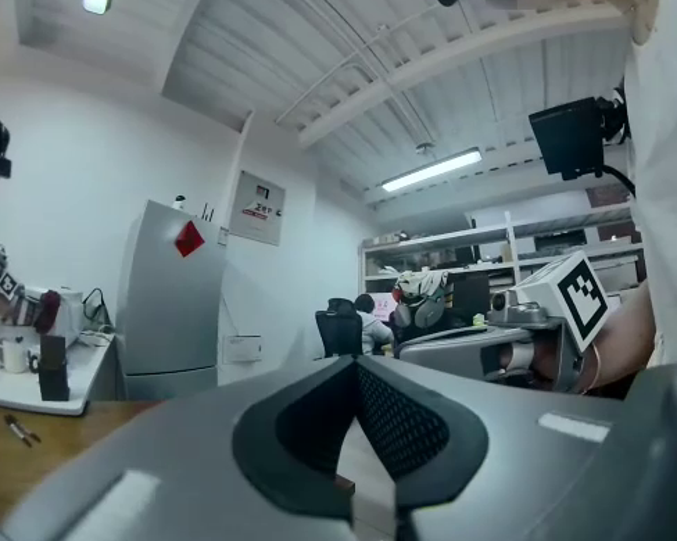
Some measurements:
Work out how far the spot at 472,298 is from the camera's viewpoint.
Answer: about 66.8 inches
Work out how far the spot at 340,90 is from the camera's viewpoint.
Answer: about 60.4 inches
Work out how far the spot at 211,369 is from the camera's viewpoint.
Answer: about 42.1 inches
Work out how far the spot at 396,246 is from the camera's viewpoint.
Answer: about 106.8 inches
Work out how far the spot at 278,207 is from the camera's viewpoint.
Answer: about 74.1 inches
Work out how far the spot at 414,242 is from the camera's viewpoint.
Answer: about 102.3 inches
